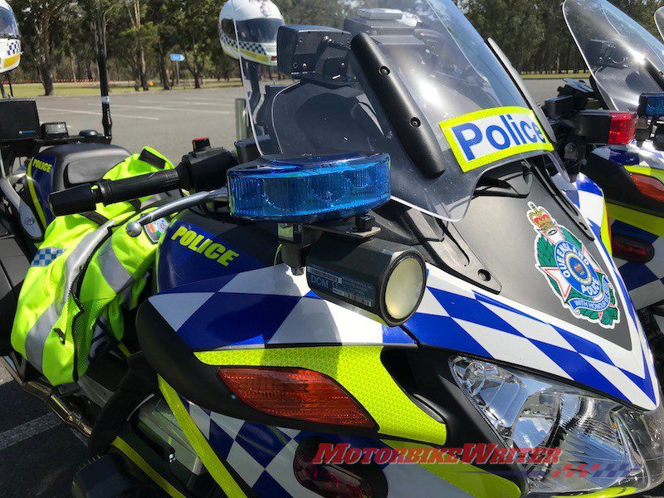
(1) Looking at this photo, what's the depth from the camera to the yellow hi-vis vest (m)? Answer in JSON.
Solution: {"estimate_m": 1.431}
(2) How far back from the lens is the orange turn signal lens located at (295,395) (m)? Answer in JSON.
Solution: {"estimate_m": 1.019}
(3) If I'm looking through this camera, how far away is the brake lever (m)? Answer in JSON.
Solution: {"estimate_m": 1.132}
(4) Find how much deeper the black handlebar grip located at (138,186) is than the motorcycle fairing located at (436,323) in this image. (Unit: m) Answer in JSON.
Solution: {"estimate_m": 0.157}
